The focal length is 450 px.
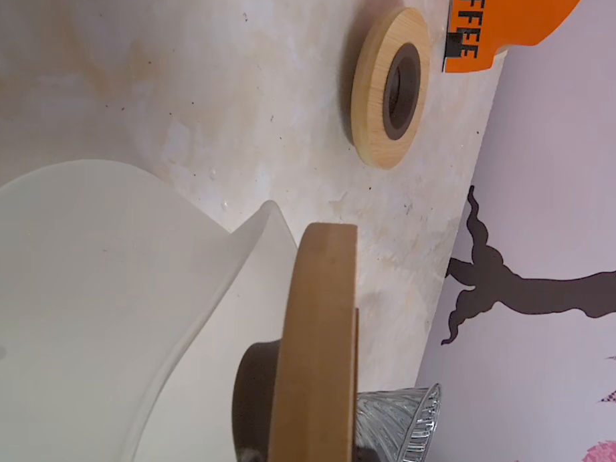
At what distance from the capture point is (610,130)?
2.169 ft

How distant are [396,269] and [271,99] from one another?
0.296 m

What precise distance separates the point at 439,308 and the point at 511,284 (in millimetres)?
123

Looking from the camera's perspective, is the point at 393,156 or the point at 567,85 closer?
the point at 393,156

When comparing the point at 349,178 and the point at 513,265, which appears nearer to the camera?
the point at 349,178

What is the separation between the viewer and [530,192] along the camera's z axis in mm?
711

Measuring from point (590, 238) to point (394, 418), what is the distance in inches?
19.08

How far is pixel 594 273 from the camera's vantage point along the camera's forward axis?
2.186ft

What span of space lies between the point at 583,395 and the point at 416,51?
1.961 feet

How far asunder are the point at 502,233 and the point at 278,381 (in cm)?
73.4

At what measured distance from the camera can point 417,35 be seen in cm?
30.5

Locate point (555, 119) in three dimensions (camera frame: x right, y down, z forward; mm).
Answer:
(383, -162, 696)

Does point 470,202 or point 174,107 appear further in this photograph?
point 470,202

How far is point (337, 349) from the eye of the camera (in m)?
0.074

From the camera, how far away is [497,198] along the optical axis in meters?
0.735

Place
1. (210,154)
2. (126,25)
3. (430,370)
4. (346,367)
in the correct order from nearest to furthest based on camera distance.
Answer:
(346,367) < (126,25) < (210,154) < (430,370)

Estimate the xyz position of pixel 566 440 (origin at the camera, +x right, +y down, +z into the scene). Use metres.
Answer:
(0.386, 0.292, 0.676)

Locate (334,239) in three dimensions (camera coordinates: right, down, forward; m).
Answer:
(0.005, 0.002, 0.089)

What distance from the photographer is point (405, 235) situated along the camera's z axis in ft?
1.585

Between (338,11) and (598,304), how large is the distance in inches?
24.09

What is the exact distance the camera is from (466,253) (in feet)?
2.488

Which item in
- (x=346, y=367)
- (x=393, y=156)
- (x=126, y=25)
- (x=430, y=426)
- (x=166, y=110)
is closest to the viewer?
(x=346, y=367)

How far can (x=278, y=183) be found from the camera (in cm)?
25.8
